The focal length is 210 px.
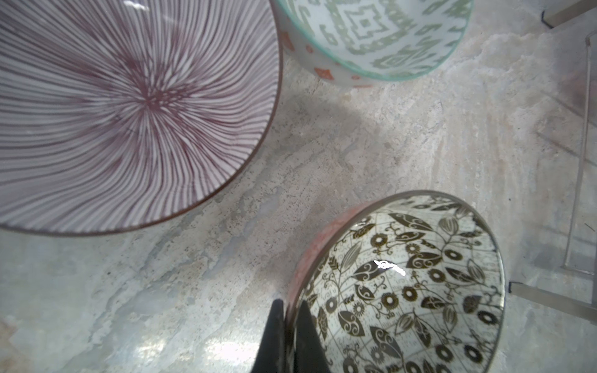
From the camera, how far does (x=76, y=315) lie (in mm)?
105

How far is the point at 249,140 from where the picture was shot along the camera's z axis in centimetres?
7.8

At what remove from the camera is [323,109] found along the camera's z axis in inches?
5.71

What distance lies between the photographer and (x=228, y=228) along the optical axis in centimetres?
12.6

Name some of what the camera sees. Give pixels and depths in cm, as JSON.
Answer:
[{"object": "purple-lined ceramic bowl", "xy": [129, 106], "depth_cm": 10.1}, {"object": "green geometric ceramic bowl", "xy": [372, 31], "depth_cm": 14.0}]

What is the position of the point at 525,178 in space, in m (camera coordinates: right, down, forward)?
(0.230, -0.011, 0.208)

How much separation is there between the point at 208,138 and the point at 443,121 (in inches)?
7.35

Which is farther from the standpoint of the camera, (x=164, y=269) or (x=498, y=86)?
(x=498, y=86)

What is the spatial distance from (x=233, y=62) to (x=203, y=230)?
8.5 centimetres

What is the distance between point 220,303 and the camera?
0.125 m

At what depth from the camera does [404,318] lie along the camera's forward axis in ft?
0.438

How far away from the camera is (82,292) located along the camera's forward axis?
106 millimetres

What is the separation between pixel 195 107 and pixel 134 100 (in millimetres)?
27

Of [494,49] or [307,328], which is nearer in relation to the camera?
[307,328]

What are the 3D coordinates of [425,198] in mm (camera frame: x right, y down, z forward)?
(61, 3, 98)

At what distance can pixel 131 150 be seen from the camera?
0.323ft

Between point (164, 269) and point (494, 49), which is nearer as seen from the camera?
point (164, 269)

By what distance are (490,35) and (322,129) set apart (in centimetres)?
19.6
